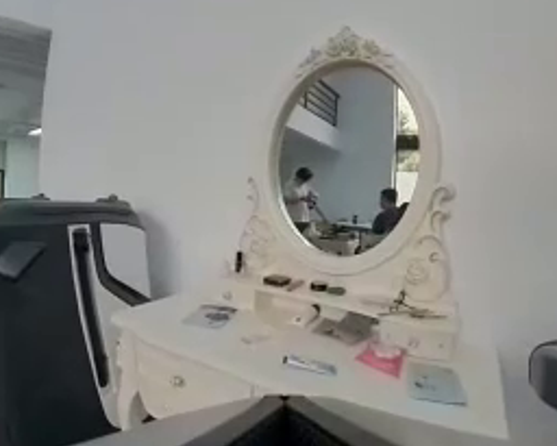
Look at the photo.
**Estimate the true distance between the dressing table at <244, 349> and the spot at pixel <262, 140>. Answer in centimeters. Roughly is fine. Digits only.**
64

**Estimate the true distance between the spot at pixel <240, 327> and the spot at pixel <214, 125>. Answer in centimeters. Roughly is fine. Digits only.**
73

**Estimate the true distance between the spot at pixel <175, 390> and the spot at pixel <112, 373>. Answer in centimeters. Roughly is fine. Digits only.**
44

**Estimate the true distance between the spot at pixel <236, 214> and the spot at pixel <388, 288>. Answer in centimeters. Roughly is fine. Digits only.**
56

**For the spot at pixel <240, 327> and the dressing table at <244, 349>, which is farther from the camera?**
spot at pixel <240, 327>

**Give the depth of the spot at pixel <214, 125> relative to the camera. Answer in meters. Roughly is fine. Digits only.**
1.17

